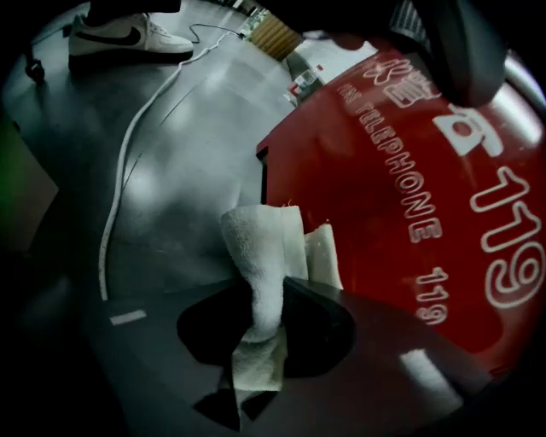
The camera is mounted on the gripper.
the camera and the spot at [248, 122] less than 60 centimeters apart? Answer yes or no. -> Yes.
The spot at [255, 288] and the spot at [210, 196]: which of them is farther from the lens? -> The spot at [210, 196].
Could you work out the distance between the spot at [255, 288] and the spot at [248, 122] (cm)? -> 32.1 centimeters.
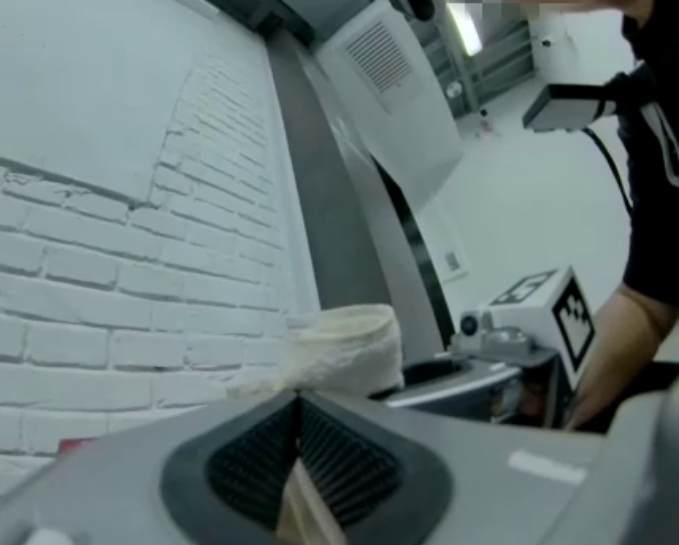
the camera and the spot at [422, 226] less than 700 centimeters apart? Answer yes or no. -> Yes.
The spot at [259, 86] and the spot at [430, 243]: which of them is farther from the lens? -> The spot at [430, 243].
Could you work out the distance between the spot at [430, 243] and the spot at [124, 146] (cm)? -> 318.5 centimeters.
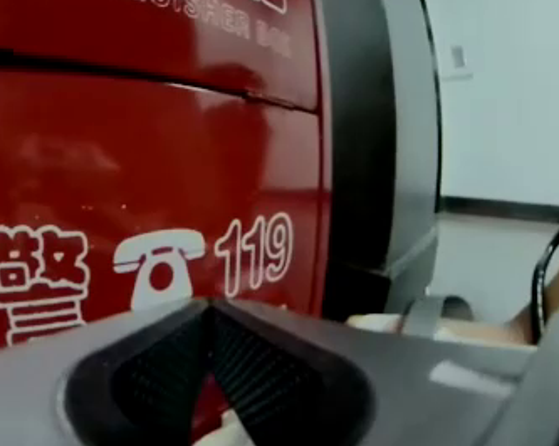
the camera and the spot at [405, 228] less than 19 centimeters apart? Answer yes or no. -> No.
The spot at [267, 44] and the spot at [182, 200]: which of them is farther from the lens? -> The spot at [267, 44].
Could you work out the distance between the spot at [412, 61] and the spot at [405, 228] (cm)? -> 31.2 centimeters.
